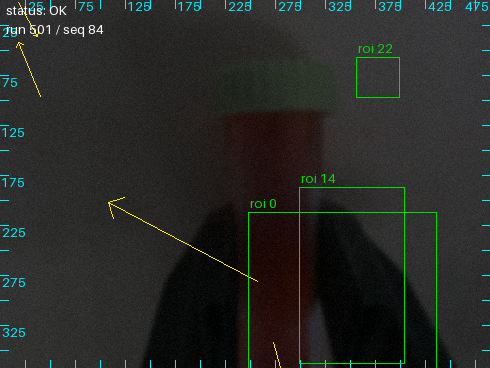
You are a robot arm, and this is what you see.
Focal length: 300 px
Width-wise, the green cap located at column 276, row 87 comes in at 1.2 cm.
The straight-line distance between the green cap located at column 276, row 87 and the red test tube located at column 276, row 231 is 3.6 cm.
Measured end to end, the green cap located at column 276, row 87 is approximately 3.3 cm.
